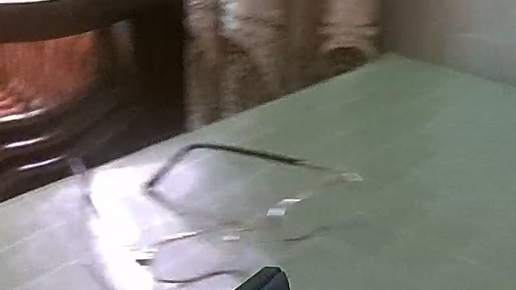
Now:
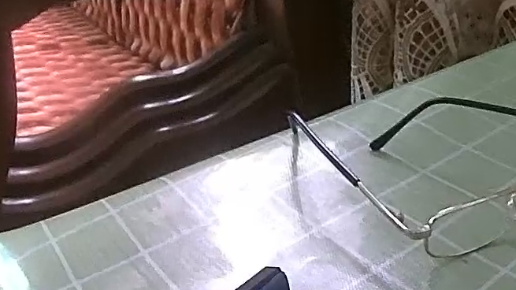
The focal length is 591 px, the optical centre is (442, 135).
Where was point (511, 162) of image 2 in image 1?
[265, 200]
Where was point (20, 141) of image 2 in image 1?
out of view
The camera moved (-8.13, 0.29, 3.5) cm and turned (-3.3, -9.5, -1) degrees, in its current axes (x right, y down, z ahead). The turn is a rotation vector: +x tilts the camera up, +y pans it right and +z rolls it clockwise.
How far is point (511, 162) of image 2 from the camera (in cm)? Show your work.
Same point in image 1: (265, 200)
Lens distortion: too large to triangulate
Depth ≈ 30.3 cm
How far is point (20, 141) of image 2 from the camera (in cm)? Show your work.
Same point in image 1: out of view, so can't triangulate
Depth ≈ 48.4 cm
